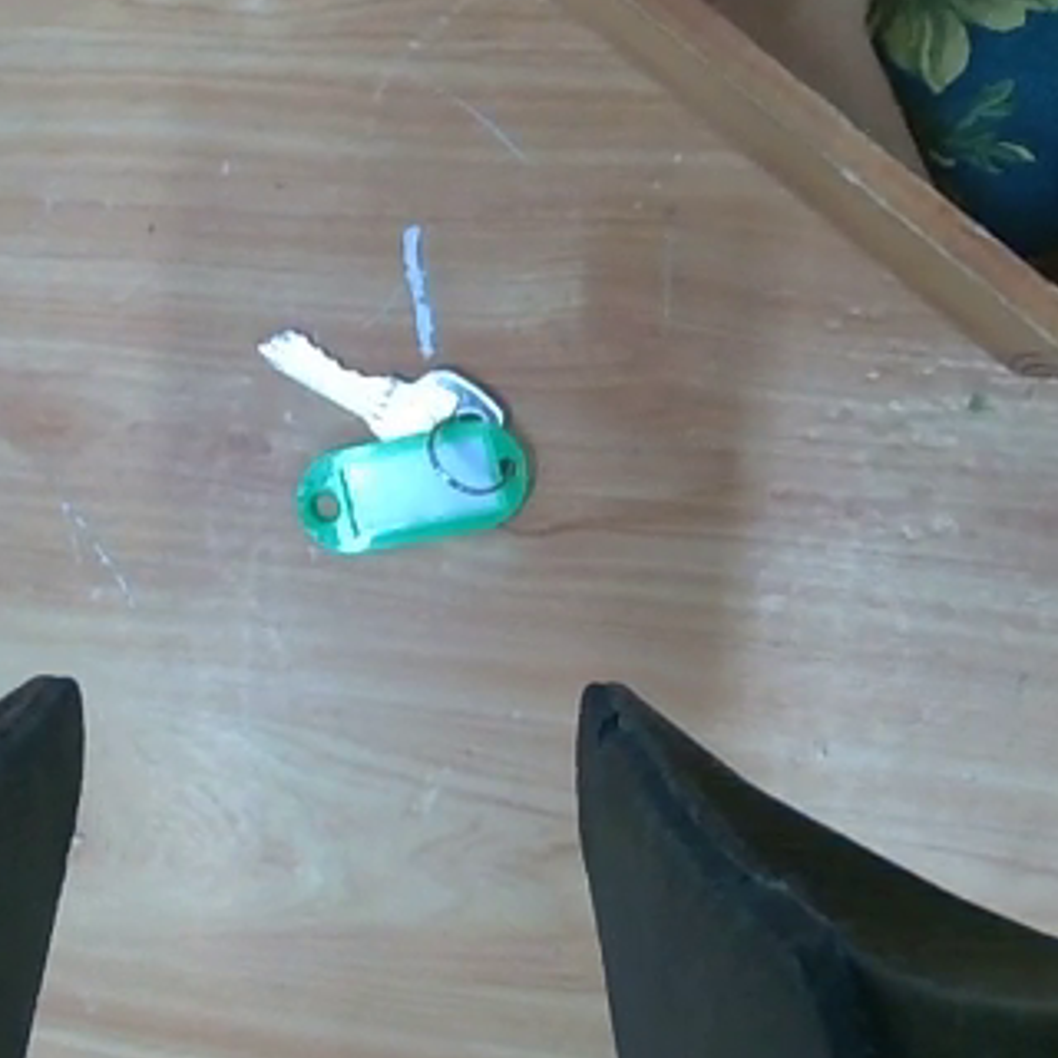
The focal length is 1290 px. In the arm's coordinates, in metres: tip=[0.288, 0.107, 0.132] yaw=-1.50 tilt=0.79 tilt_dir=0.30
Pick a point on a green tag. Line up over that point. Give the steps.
Green tag: pixel (451, 481)
Going straight down, the gripper lands at: (482, 583)
Offset right in the picture ≈ -0.004 m
Offset up in the picture ≈ 0.021 m
Picture right, in the arm's axes = (cos(yaw), sin(yaw)) = (cos(-1.50), sin(-1.50)) = (0.071, -0.997)
Picture up, in the arm's axes = (-sin(yaw), cos(yaw)) = (0.997, 0.071)
Move = offset right × picture right + offset up × picture up = -0.004 × (0.071, -0.997) + 0.021 × (0.997, 0.071) = (0.021, 0.005) m
New position = tip + move = (0.288, 0.107) + (0.021, 0.005) = (0.309, 0.112) m
Distance to move = √(0.021² + 0.005²) = 0.022 m
Lined up already (within 0.02 m)? 0.022 ≥ 0.02, so no
